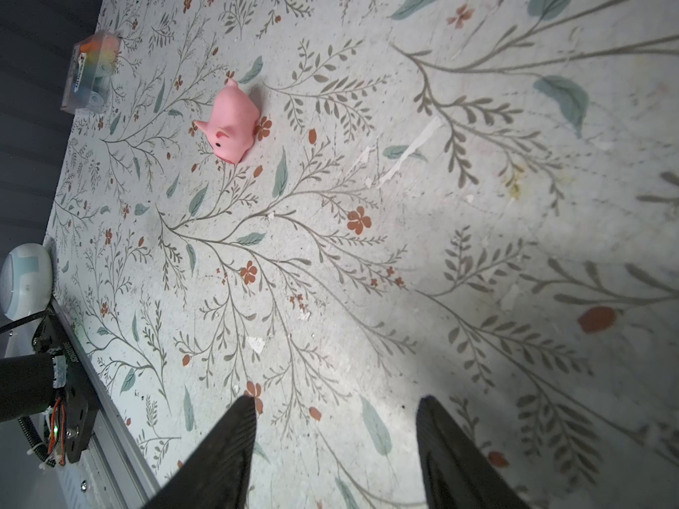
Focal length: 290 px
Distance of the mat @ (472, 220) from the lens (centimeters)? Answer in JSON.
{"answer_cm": 12.3}
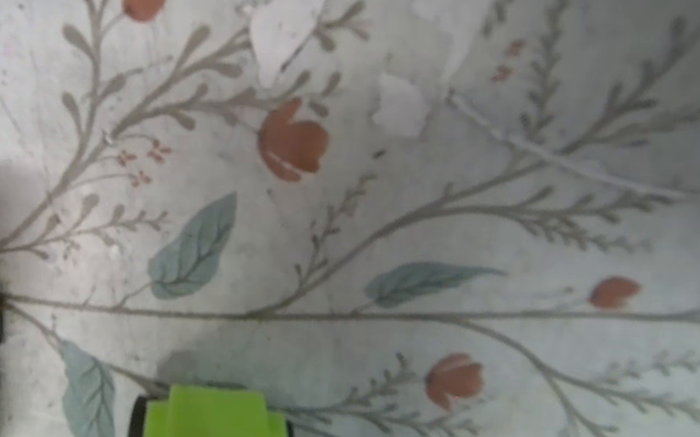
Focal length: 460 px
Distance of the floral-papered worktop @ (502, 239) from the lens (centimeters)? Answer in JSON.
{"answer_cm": 9.5}
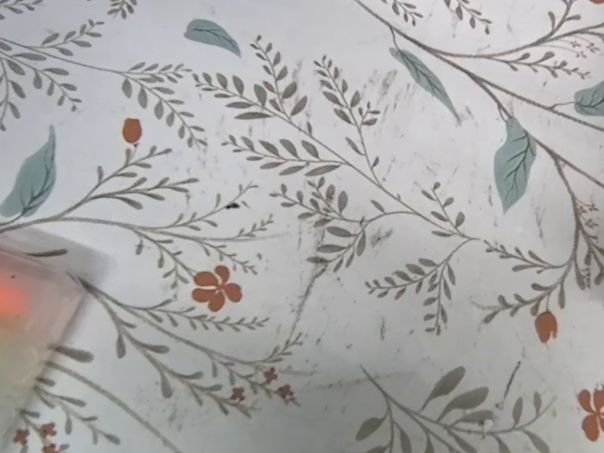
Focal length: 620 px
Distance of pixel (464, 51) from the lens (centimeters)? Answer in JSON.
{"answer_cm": 24.9}
